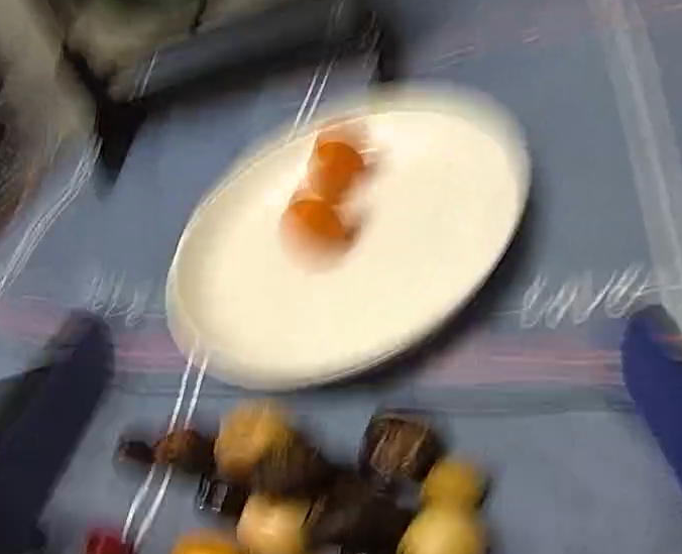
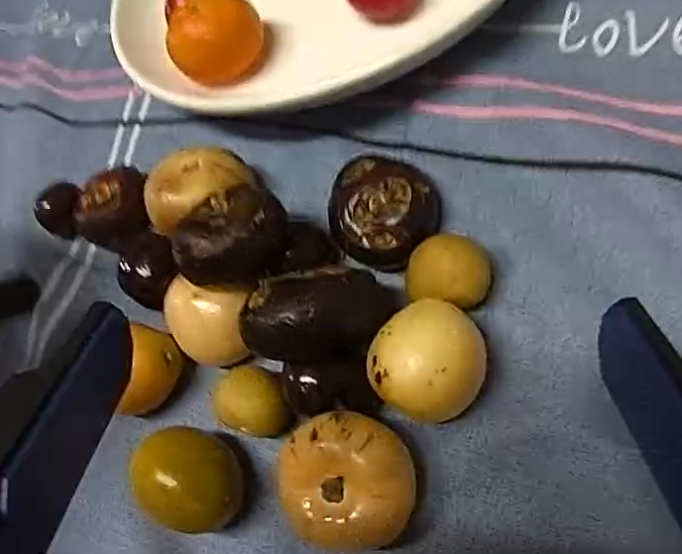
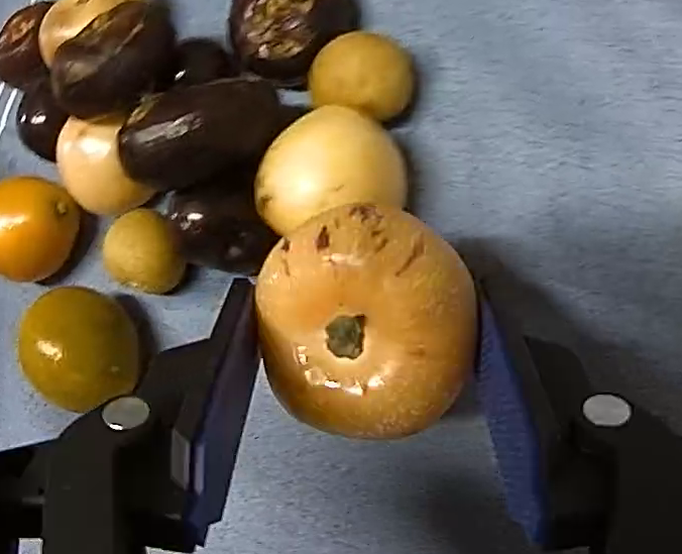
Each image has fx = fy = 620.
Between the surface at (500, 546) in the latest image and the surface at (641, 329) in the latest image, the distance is 6.0 centimetres.
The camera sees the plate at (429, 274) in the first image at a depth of 38.0 centimetres.
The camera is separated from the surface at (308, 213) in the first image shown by 41.8 centimetres.
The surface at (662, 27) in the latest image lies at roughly 13.3 centimetres from the camera.
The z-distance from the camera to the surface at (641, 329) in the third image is 13.0 centimetres.
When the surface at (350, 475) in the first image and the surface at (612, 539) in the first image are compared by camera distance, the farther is the surface at (350, 475) in the first image.
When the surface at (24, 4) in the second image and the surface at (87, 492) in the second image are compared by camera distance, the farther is the surface at (24, 4) in the second image.
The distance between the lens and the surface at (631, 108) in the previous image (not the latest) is 20.7 centimetres.
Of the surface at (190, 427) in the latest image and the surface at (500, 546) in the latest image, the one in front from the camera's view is the surface at (190, 427) in the latest image.
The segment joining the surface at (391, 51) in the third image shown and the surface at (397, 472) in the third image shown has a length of 10.9 centimetres.
